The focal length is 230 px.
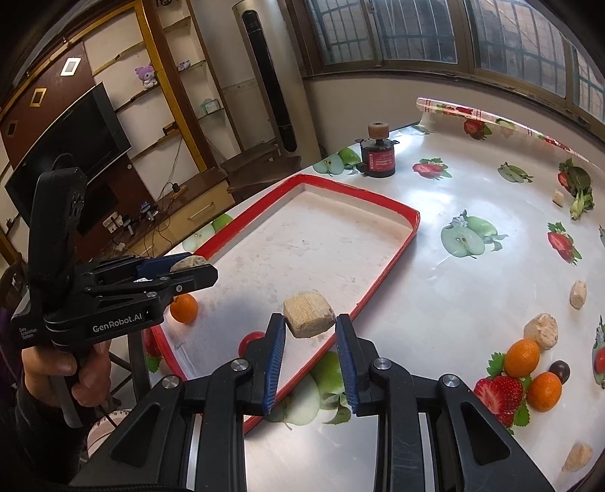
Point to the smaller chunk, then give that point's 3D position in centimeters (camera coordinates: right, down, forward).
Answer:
[308,314], at (0.0, 2.7, 11.7)

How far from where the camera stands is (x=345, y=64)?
1344mm

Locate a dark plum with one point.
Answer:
(559, 372)

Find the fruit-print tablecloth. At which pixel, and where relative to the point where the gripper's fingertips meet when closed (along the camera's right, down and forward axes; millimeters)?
[473,288], offset (167, -8, 65)

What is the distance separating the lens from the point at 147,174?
1.53 metres

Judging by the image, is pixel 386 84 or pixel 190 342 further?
pixel 386 84

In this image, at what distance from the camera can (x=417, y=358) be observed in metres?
0.17

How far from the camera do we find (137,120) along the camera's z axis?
122.3cm

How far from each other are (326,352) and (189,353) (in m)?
0.15

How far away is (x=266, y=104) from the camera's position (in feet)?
5.18

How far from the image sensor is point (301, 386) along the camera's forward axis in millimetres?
177

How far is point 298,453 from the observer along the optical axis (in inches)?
5.40

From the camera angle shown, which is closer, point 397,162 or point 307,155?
point 397,162

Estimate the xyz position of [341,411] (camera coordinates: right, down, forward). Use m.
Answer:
(0.026, 0.120, 0.156)

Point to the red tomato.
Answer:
[251,338]

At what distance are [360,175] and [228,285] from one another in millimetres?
281

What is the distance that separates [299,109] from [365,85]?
603 millimetres

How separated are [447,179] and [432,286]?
0.23m

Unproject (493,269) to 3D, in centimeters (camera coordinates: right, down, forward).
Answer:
(20.5, 0.9, 19.8)

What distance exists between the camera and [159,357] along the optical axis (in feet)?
0.68

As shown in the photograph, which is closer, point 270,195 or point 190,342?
point 190,342
